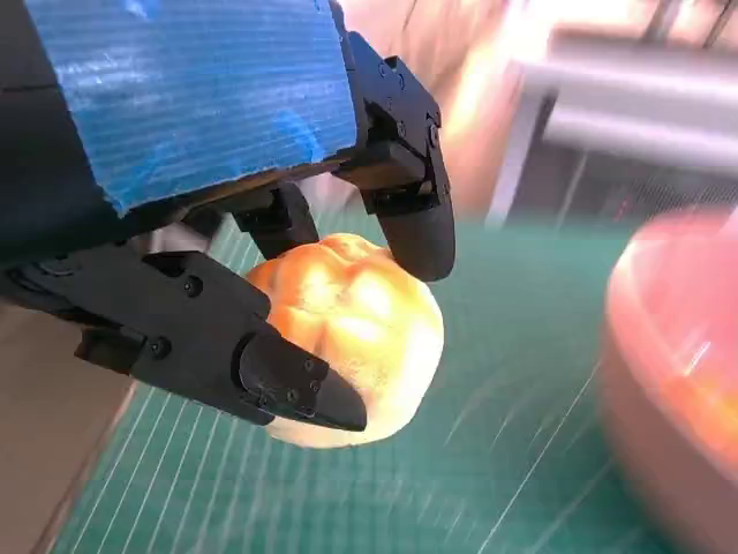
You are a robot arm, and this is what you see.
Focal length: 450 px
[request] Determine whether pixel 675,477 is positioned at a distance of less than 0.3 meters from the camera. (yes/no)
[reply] Yes.
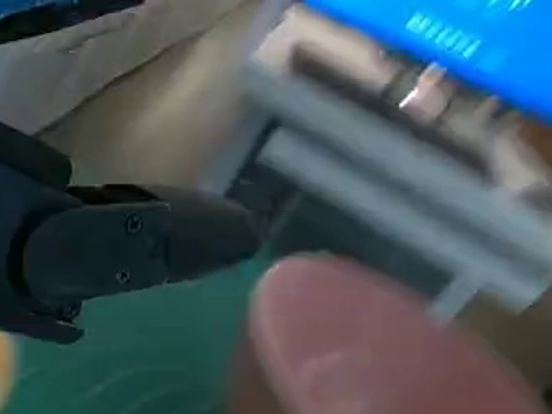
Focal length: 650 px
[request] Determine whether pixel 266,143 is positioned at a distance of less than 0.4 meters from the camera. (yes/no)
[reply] No.
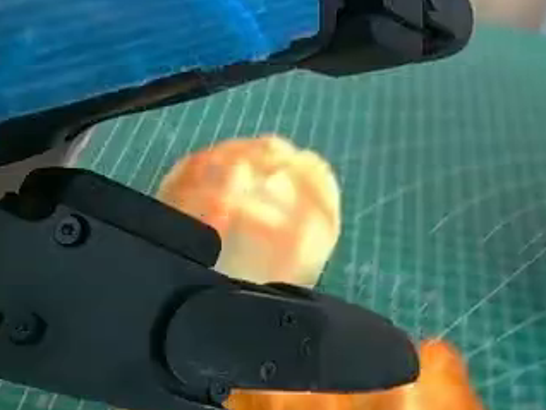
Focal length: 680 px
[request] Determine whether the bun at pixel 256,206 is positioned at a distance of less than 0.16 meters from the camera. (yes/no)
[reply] No.
